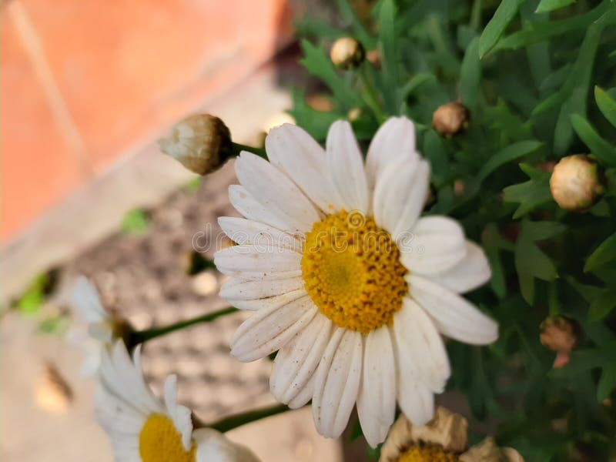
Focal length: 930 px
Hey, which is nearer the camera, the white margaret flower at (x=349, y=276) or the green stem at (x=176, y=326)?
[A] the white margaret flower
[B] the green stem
A
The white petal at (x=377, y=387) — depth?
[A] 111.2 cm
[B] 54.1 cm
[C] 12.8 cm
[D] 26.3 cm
C
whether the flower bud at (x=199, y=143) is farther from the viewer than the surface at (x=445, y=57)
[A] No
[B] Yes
A
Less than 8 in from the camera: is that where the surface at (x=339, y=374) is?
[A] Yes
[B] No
A
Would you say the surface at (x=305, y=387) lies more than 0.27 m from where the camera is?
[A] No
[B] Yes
A
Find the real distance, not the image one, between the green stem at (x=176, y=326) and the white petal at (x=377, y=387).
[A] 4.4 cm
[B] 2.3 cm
A
